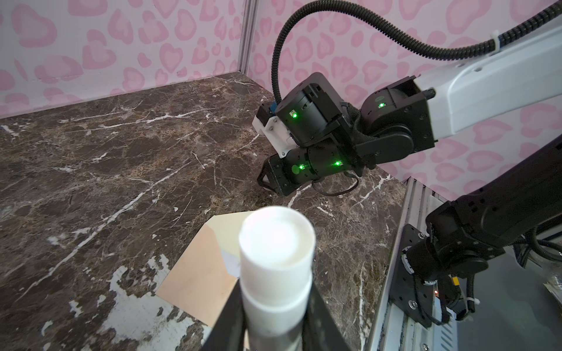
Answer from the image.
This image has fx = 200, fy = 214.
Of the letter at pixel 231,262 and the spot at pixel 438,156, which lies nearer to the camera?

letter at pixel 231,262

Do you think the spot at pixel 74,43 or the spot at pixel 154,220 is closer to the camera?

spot at pixel 154,220

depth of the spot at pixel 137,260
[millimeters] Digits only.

276

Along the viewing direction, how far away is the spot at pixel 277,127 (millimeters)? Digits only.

324

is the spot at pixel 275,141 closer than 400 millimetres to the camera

Yes.

